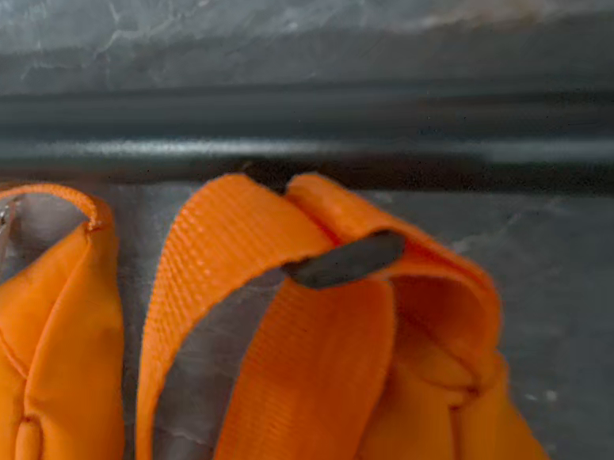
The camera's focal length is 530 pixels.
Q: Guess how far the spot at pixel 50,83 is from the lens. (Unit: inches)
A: roughly 6 inches
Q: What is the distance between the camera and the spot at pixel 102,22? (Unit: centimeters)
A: roughly 15 centimeters
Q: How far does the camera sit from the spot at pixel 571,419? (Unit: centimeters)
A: roughly 13 centimeters
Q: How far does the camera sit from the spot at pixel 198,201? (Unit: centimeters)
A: roughly 9 centimeters
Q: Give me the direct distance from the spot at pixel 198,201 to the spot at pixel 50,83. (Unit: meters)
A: roughly 0.08 meters
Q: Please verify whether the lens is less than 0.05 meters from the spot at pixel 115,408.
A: nope
